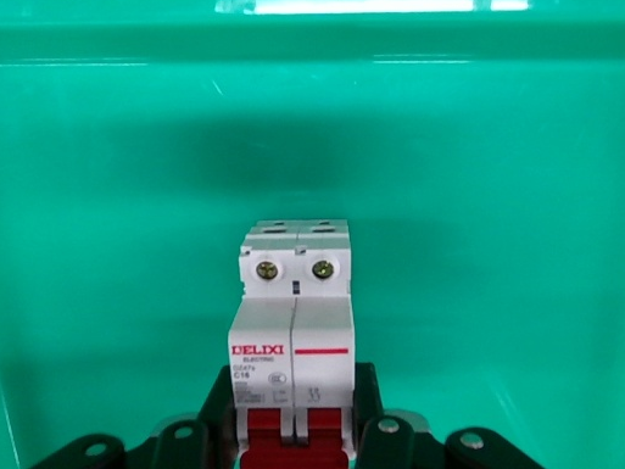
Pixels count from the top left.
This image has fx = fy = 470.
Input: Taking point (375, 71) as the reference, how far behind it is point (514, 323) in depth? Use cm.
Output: 2.9 cm
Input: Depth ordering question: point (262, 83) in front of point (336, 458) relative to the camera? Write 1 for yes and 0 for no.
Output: 0
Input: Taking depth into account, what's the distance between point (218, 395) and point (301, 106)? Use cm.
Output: 10.5 cm
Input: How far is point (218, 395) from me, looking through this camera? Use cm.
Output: 14.0 cm
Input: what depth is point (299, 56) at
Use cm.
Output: 17.0 cm
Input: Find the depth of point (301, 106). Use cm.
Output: 17.7 cm
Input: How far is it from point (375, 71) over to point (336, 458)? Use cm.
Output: 13.0 cm
